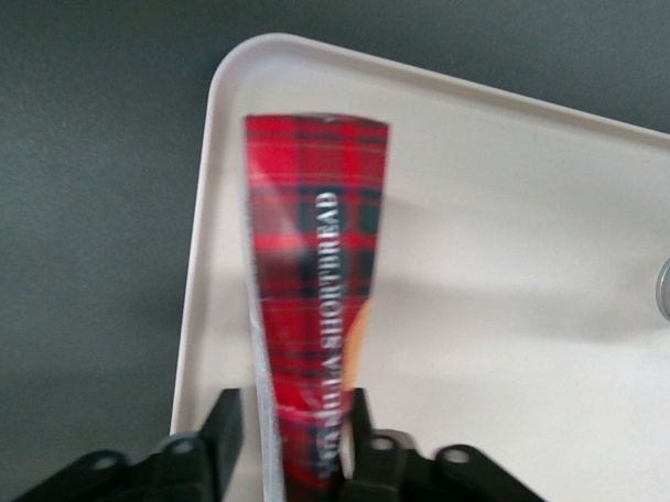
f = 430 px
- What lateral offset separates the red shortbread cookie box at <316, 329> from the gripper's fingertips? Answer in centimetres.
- 1.1 cm right
